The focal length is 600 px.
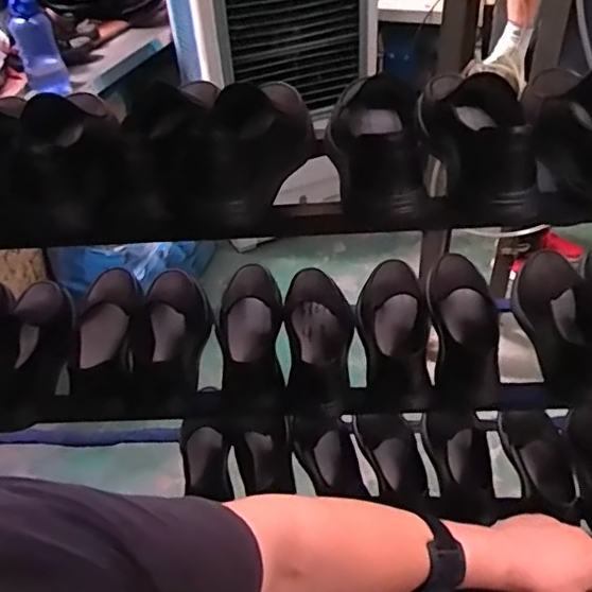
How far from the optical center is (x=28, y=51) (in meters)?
1.573

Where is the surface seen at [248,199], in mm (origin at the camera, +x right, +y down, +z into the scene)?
(-47, -96, 596)

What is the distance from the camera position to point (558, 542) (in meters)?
0.544

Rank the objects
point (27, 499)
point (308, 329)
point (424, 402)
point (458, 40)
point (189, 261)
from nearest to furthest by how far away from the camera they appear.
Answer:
point (27, 499) → point (424, 402) → point (308, 329) → point (458, 40) → point (189, 261)

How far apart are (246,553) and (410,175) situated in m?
0.357

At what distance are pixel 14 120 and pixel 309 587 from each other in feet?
1.793

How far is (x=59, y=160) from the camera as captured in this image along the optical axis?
22.59 inches

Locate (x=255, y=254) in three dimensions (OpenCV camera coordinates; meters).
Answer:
(-0.153, -0.157, 2.235)

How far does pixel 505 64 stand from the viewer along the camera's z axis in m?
1.432

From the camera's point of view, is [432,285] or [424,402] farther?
[432,285]

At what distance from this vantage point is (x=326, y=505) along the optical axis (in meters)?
0.467

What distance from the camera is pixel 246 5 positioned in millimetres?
1749

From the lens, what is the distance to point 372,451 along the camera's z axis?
100.8cm

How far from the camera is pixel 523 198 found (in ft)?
1.837

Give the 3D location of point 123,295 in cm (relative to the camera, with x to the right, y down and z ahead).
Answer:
(-25.0, -0.1, 86.5)

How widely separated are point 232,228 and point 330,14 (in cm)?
152.8

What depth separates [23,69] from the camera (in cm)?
160.7

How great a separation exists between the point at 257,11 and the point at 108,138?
1386mm

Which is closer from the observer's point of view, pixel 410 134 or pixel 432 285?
pixel 410 134

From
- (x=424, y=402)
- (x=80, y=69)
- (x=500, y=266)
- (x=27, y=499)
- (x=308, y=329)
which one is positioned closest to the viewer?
(x=27, y=499)

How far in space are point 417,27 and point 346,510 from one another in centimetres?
202.2

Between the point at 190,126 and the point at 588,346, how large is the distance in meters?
0.551

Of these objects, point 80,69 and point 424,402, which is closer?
point 424,402
